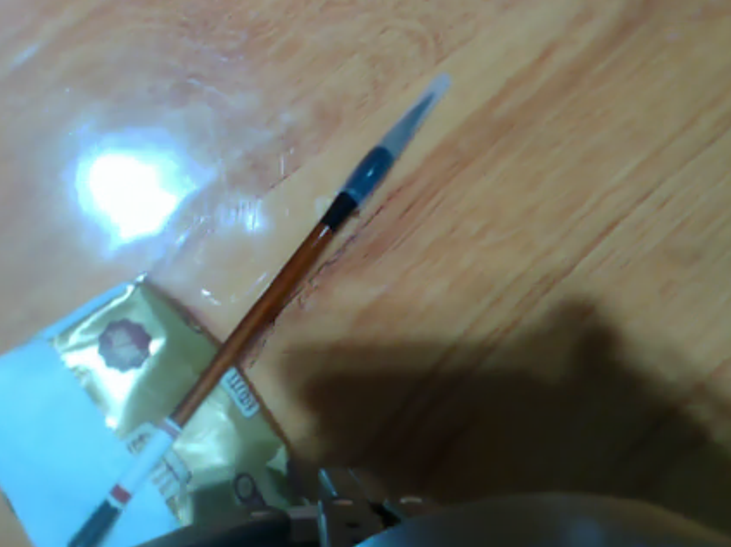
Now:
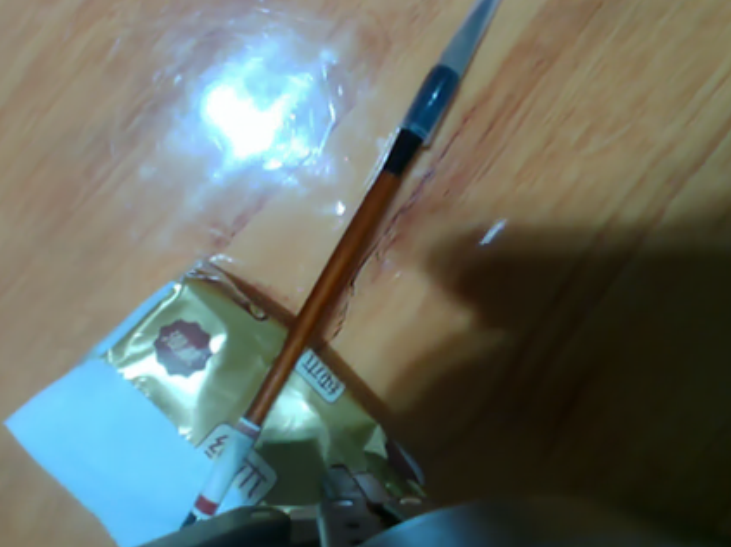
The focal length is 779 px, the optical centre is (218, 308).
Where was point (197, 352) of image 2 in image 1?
[137, 352]
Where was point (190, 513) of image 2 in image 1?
[105, 501]
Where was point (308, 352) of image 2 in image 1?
[232, 370]
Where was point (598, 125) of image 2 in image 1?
[495, 223]
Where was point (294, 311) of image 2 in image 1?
[222, 334]
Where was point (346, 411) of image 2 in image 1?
[258, 428]
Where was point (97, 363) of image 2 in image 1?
[42, 345]
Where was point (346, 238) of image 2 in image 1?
[280, 278]
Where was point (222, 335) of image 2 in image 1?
[161, 340]
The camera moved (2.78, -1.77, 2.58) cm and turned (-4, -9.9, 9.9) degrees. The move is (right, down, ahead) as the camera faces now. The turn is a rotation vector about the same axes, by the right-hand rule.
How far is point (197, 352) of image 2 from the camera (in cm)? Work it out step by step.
Match in image 1: (137, 352)
Lens distortion: small
With the camera's turn undone = (137, 352) rotated by (4, 9.9, -9.9) degrees = (275, 299)
Shift in x = 275 - 197 = 78 px
Pixels from centre = 275 - 218 = 57 px
Depth = (focal length * move right - pixels from centre * move ahead) / shift = (779 * 2.78 - 57 * 2.58) / 78 = (2165.62 - 147.06) / 78 = 2018.56 / 78 = 25.9 cm
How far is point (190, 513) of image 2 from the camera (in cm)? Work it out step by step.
Match in image 1: (105, 501)
Lens distortion: small
With the camera's turn undone = (105, 501) rotated by (4, 9.9, -9.9) degrees = (270, 448)
Shift in x = 270 - 190 = 80 px
Pixels from centre = 270 - 218 = 52 px
Depth = (focal length * move right - pixels from centre * move ahead) / shift = (779 * 2.78 - 52 * 2.58) / 80 = (2165.62 - 134.16) / 80 = 2031.46 / 80 = 25.4 cm
